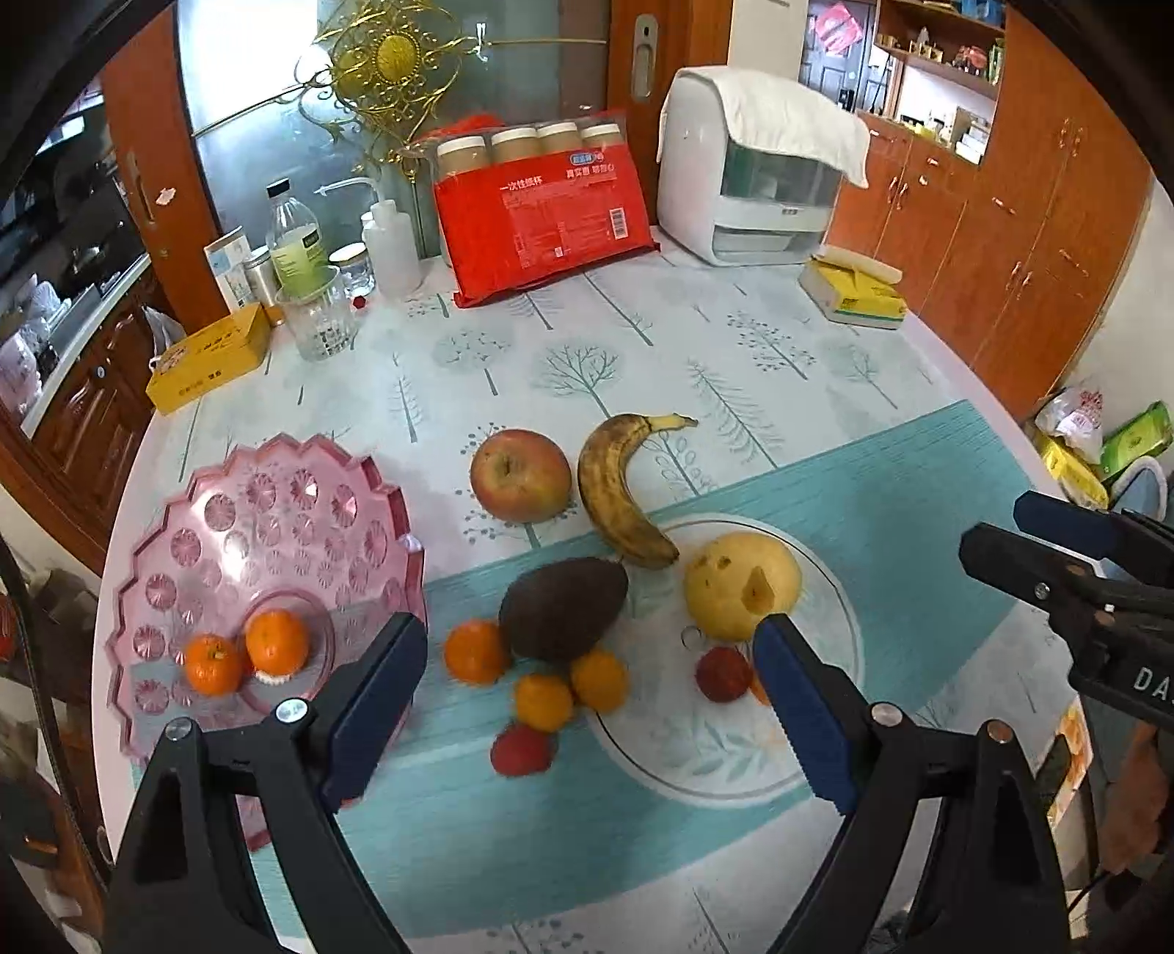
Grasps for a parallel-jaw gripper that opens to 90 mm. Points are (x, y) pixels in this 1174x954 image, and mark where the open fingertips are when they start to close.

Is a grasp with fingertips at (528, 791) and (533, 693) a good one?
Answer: No

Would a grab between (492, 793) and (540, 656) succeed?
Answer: No

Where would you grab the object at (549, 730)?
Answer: [[492, 714], [580, 744]]

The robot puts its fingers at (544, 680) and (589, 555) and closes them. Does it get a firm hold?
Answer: Yes

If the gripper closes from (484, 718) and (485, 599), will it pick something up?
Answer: No

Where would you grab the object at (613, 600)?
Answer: [[536, 693], [541, 558]]

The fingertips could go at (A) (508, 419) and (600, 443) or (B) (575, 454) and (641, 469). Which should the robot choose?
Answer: B

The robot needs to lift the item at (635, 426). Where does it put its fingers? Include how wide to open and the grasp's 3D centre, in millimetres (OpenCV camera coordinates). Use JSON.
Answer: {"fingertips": [[574, 459], [635, 478]], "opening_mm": 49, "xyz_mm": [15, -22, 342]}

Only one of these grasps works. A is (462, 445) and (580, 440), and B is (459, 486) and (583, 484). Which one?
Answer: B

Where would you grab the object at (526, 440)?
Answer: [[459, 484], [585, 481]]

